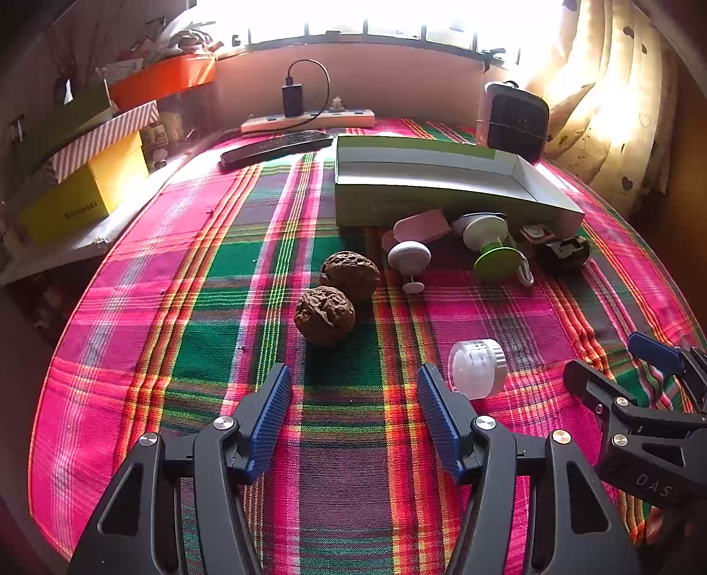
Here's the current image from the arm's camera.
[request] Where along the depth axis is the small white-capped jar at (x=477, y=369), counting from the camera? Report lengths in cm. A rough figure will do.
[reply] 10 cm
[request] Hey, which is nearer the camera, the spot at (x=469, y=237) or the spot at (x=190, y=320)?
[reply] the spot at (x=190, y=320)
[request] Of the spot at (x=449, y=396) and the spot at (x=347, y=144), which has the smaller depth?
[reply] the spot at (x=449, y=396)
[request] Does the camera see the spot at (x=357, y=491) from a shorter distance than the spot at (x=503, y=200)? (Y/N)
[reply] Y
